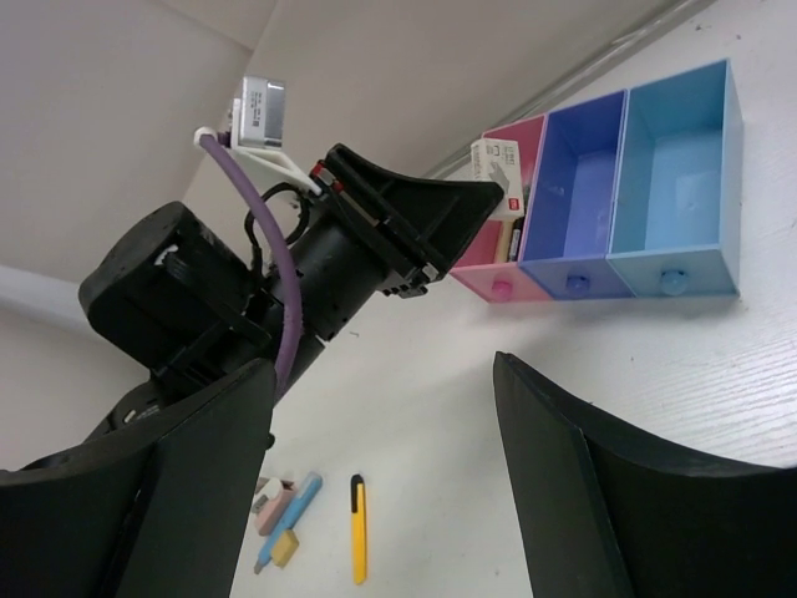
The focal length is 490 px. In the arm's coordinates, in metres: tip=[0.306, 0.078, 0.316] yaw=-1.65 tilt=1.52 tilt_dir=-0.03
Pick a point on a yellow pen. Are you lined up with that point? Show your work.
Yellow pen: pixel (358, 546)
Going straight down, the gripper lands at: (674, 522)
Error right in the picture ≈ -0.292 m
Error up in the picture ≈ 0.017 m, after correcting for the viewing angle (in raw pixels, the point is below the landing spot)
Picture right, in the arm's axes = (cos(yaw), sin(yaw)) = (cos(-1.65), sin(-1.65)) = (-0.079, -0.997)
Picture up, in the arm's axes = (-sin(yaw), cos(yaw)) = (0.997, -0.079)
Move = error right × picture right + error up × picture up = -0.292 × (-0.079, -0.997) + 0.017 × (0.997, -0.079) = (0.040, 0.290) m
Target = tip + move = (0.306, 0.078) + (0.040, 0.290) = (0.346, 0.368) m
Distance to move = √(0.040² + 0.290²) = 0.293 m
Lined up (within 0.02 m)? 0.293 ≥ 0.02, so no
